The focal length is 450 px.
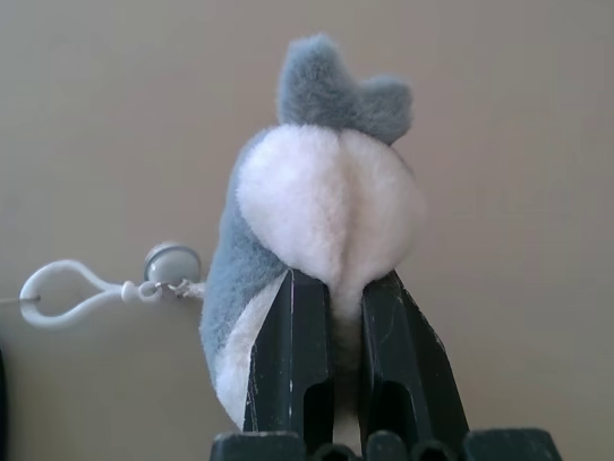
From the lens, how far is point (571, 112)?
0.772ft

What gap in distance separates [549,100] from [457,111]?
53mm

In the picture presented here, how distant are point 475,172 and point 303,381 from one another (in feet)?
0.548

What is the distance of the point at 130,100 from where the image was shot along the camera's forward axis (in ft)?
0.742

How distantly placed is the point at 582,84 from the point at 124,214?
24.8cm

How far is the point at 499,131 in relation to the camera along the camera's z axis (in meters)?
0.226

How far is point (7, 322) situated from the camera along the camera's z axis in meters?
0.167

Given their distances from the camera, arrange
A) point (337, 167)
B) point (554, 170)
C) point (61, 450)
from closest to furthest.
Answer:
point (337, 167) → point (61, 450) → point (554, 170)

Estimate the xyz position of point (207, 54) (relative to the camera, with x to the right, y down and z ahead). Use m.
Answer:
(-0.054, -0.096, 0.244)

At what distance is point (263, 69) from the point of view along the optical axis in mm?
241

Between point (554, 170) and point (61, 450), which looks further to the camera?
point (554, 170)

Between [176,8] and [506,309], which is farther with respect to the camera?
[176,8]

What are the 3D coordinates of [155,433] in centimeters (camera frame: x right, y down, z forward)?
(-5.3, 7.0, 15.1)

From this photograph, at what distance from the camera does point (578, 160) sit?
0.220 m

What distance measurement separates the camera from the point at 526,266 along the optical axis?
0.622ft

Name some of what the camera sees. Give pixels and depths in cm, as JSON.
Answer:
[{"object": "small grey-and-white plush charm", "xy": [325, 215], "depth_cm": 10.3}, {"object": "white clip", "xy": [64, 292], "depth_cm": 17.5}]

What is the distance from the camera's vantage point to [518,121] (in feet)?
0.756

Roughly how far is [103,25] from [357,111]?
20.8 cm
